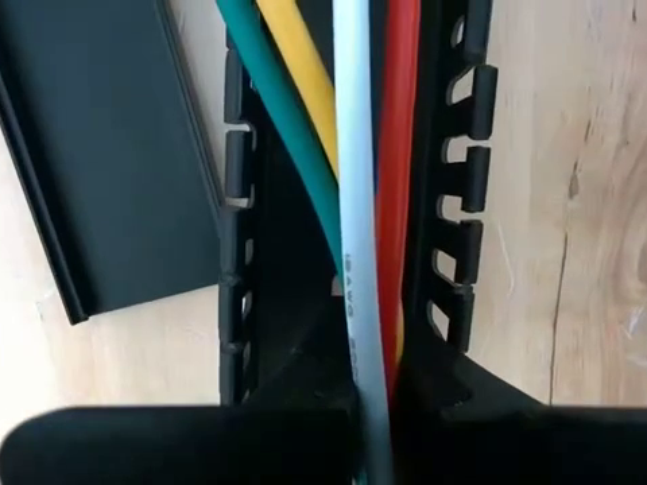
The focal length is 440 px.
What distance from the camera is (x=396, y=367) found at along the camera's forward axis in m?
0.078

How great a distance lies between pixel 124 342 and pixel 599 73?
160mm

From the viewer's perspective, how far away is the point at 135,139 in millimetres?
123

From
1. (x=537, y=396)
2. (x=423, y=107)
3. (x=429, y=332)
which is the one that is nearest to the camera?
(x=429, y=332)

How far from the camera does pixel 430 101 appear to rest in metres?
0.116

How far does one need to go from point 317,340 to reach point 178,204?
68mm

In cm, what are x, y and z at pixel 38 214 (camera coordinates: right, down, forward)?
(-8.2, -0.8, 12.6)

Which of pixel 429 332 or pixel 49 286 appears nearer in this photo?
pixel 429 332

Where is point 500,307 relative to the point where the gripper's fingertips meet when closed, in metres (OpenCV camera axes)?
(0.043, 0.000, 0.024)

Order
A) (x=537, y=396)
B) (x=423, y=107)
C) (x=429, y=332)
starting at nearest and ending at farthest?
(x=429, y=332), (x=423, y=107), (x=537, y=396)

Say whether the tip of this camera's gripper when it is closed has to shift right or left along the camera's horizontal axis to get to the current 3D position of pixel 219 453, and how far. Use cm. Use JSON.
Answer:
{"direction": "left", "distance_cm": 2.0}

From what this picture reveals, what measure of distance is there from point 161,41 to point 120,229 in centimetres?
5.4

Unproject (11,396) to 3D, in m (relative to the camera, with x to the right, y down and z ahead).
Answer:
(-0.097, 0.048, 0.135)

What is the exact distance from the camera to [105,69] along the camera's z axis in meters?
0.120

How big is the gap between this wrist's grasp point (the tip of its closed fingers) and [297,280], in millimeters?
28

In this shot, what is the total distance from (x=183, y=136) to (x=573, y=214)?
116 millimetres

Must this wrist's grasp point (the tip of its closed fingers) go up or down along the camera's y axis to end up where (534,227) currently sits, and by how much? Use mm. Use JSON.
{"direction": "up", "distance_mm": 25}

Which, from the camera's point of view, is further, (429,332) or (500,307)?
(500,307)

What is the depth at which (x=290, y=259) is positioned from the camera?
0.416 ft

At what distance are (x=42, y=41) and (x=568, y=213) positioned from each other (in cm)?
15.6

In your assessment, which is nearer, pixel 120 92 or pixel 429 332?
pixel 429 332

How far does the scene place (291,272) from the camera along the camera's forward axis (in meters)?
0.127

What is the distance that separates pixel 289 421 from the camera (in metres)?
0.035

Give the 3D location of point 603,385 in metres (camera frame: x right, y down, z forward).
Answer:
(0.090, 0.046, 0.139)

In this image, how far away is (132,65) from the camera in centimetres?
12.0

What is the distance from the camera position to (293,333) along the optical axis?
0.129 metres
